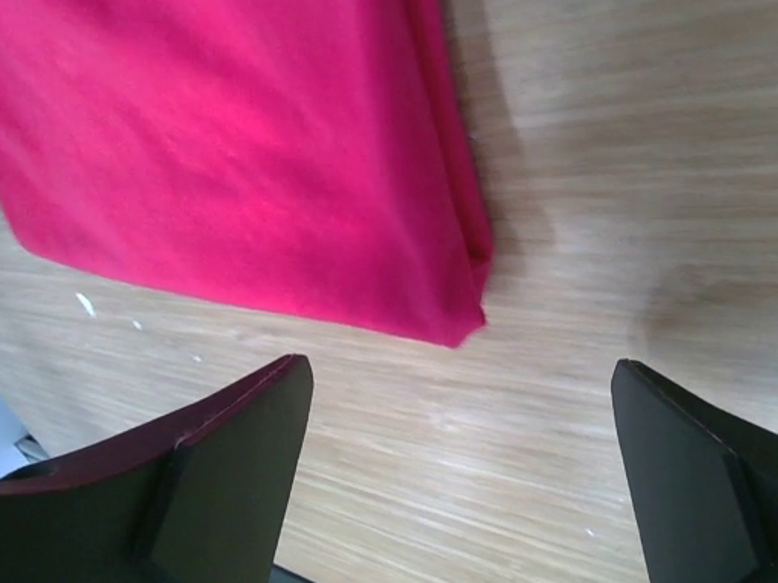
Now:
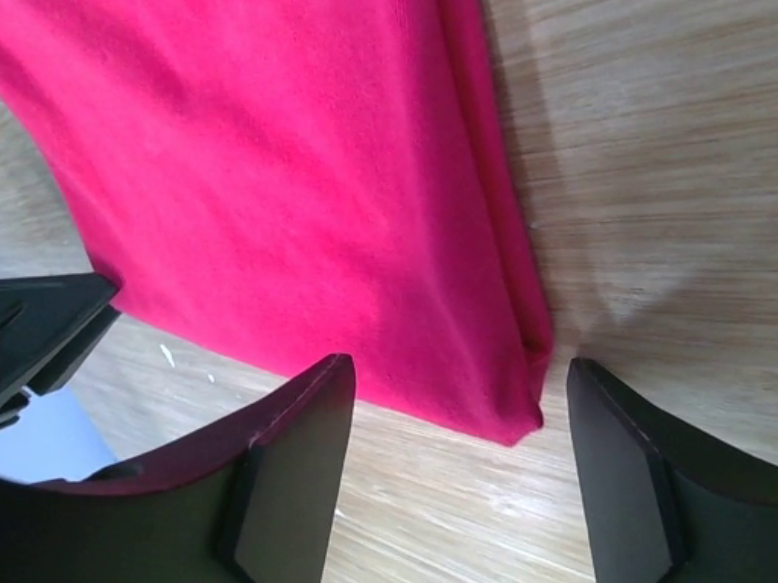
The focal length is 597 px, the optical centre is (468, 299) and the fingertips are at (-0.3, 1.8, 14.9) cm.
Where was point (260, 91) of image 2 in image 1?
[195, 2]
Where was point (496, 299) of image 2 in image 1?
[441, 206]
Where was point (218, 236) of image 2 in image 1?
[147, 162]
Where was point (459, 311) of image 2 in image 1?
[407, 218]
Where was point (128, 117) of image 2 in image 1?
[42, 34]
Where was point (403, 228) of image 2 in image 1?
[349, 139]
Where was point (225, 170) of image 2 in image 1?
[155, 90]
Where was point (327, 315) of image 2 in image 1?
[270, 235]
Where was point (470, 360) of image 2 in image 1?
[420, 264]
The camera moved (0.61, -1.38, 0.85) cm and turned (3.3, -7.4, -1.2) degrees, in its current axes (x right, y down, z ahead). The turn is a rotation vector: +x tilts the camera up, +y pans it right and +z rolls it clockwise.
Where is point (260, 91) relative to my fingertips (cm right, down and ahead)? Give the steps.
Match in image 1: (195, 2)
Lens distortion: small
With the camera's turn undone = (195, 2) rotated by (-3.3, 7.4, 1.2) degrees = (294, 52)
Parallax in y = 52 - 91 = -39 px
Pixels from centre = 52 - 299 = -247 px
Depth = (focal length * move down - pixels from centre * move ahead) / parallax = (597 * (-1.38) - (-247) * 0.85) / (-39) = (-823.86 - (-209.95)) / (-39) = -613.91 / (-39) = 15.7 cm
Right of the camera = (x - centre x) * depth / focal length = (260 - 468) * 15.7 / 597 = -5.5 cm
Down from the camera = (y - centre y) * depth / focal length = (91 - 299) * 15.7 / 597 = -5.5 cm
From the fingertips = (right, down, depth) - fingertips = (-5.5, -5.5, 15.7) - (-0.3, 1.8, 14.9) = (-5.2, -7.3, 0.8) cm
Would the fingertips close on that exact spot? no
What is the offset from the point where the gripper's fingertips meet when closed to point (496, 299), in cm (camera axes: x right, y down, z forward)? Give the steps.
Match in image 1: (441, 206)
Lens distortion: small
With the camera's turn undone = (441, 206) rotated by (-3.3, 7.4, 1.2) degrees = (520, 241)
Parallax in y = 241 - 299 = -58 px
Pixels from centre = 241 - 299 = -58 px
Depth = (focal length * move down - pixels from centre * move ahead) / parallax = (597 * (-1.38) - (-58) * 0.85) / (-58) = (-823.86 - (-49.3)) / (-58) = -774.56 / (-58) = 13.4 cm
Right of the camera = (x - centre x) * depth / focal length = (496 - 468) * 13.4 / 597 = 0.6 cm
Down from the camera = (y - centre y) * depth / focal length = (299 - 299) * 13.4 / 597 = 0.0 cm
From the fingertips = (right, down, depth) - fingertips = (0.6, 0.0, 13.4) - (-0.3, 1.8, 14.9) = (0.9, -1.8, -1.5) cm
Would the fingertips close on that exact spot? no
